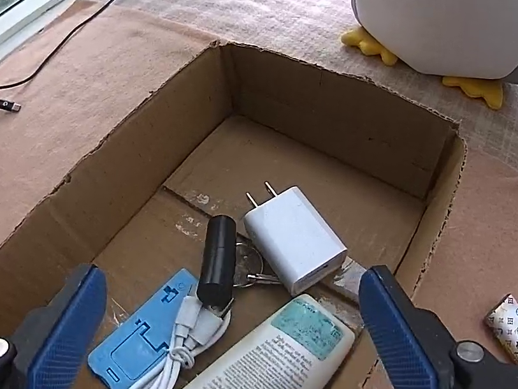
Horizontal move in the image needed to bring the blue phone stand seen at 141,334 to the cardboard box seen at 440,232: right.
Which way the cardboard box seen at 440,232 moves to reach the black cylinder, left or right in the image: left.
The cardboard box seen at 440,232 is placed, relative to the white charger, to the right in this shot.
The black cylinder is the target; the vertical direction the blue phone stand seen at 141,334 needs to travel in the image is up.
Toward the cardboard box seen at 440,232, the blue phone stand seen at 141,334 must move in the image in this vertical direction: up.
